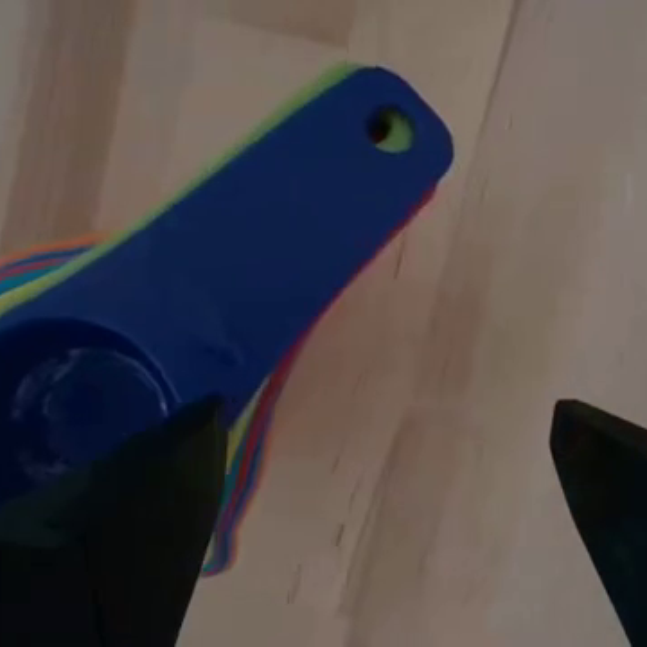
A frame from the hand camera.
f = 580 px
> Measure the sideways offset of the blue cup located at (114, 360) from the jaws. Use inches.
2.4 in to the left.
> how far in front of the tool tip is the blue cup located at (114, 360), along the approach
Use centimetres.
About 2.0 cm.
